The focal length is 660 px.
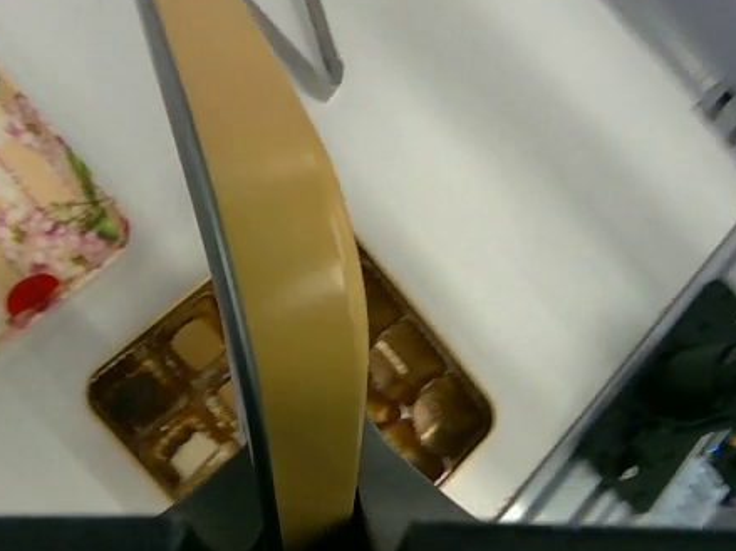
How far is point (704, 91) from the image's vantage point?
0.603m

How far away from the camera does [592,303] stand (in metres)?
0.507

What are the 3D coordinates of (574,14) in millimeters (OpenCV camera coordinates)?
(169, -214, 567)

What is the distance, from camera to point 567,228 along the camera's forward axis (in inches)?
20.30

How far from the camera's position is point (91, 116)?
416 mm

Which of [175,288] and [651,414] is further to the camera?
[651,414]

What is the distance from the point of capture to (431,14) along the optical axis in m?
0.520

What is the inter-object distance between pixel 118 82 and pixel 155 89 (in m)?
0.023

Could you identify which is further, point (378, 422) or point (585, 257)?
point (585, 257)

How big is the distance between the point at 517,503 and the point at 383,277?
188mm

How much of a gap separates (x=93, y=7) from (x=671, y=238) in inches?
18.22

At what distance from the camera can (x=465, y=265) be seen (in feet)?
1.571

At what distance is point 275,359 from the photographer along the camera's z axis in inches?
2.48

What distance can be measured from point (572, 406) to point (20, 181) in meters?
0.400

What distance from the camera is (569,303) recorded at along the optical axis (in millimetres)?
501

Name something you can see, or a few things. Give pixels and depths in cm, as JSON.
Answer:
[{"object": "grip", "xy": [302, 535], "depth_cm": 7.7}]

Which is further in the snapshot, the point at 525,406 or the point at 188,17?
the point at 525,406

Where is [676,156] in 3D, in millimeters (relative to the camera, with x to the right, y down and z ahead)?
(255, -98, 568)
